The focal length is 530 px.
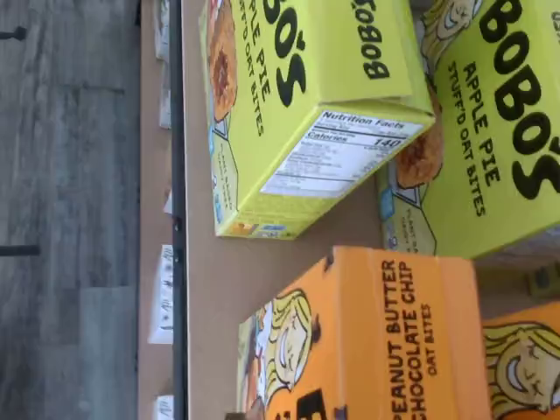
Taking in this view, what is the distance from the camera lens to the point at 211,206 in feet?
1.03

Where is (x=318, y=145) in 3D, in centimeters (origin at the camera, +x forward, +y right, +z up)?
(20.7, 1.2, 2.9)

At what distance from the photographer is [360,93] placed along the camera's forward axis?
0.593 ft

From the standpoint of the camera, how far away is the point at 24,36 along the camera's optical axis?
1.10 m

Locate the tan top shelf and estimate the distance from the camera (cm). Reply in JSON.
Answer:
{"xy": [254, 271], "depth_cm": 30.9}

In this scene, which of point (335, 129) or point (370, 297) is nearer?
point (370, 297)

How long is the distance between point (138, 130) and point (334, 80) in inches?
38.37

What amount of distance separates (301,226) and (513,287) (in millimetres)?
166

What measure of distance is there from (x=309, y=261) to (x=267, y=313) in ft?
0.30

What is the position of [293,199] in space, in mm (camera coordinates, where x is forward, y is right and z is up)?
(257, 3, 10)

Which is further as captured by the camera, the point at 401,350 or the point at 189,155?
the point at 189,155

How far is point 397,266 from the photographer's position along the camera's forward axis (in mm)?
163

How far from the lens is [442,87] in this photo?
28.8cm

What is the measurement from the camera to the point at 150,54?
1089mm

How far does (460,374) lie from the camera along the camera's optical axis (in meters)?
0.16

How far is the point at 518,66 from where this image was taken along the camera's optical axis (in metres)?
0.23

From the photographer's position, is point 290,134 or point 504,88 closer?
point 290,134
